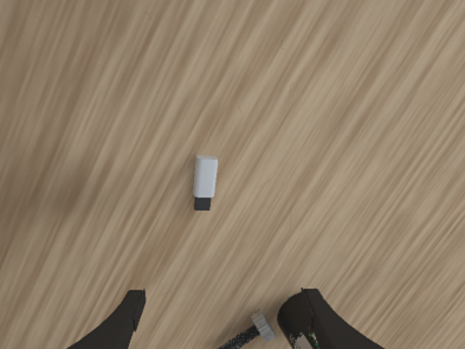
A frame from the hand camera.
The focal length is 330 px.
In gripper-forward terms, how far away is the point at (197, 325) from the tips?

approximately 0.135m

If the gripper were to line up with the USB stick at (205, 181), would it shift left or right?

left

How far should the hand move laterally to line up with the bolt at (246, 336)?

right by 0.022m

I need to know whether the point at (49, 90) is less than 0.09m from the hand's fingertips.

nope

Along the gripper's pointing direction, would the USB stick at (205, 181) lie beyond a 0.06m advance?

yep

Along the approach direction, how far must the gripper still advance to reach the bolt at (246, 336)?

approximately 0.129m

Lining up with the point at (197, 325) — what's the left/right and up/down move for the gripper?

left by 0.024m, down by 0.132m

